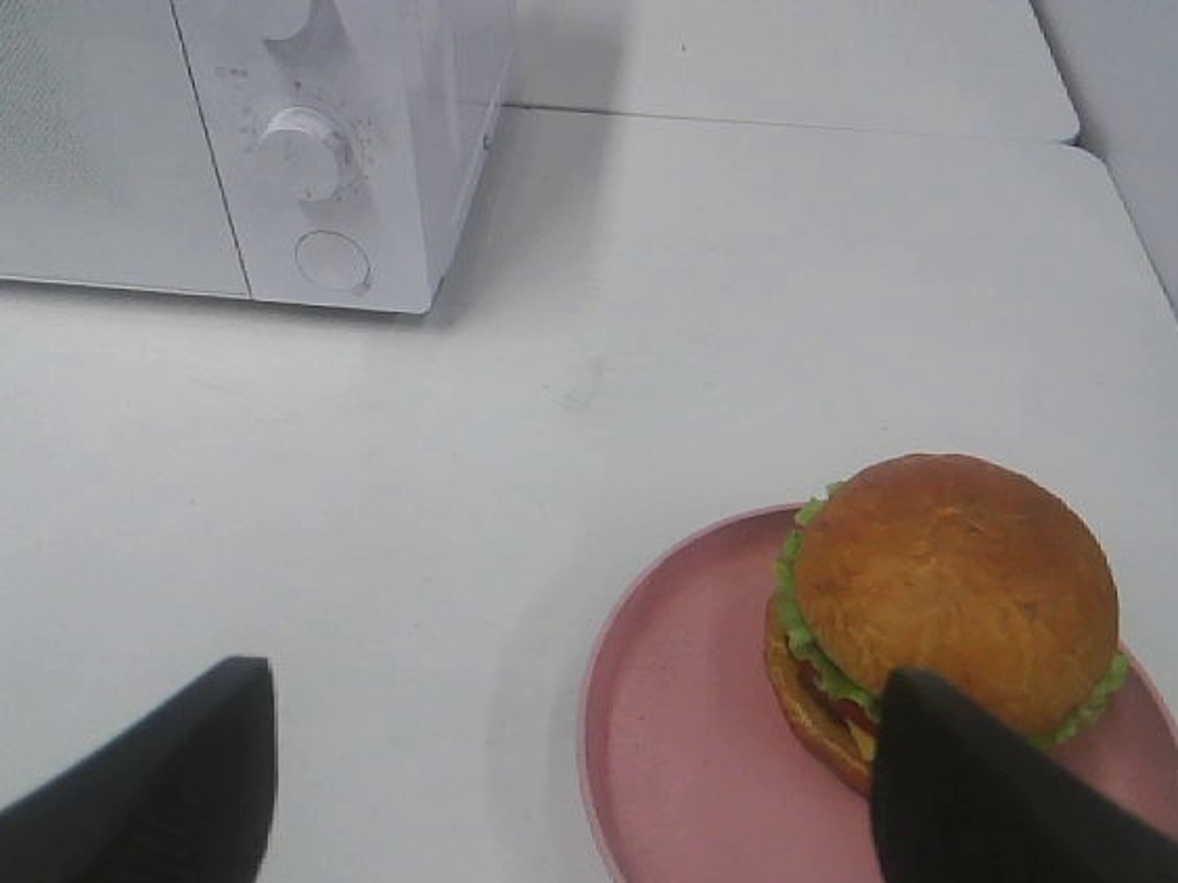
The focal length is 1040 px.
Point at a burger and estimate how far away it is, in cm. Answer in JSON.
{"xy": [942, 597], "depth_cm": 31.7}
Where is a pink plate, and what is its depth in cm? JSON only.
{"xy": [701, 840], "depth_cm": 35.9}
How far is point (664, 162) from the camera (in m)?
0.66
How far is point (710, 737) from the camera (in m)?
0.38
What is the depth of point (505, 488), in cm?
47.5
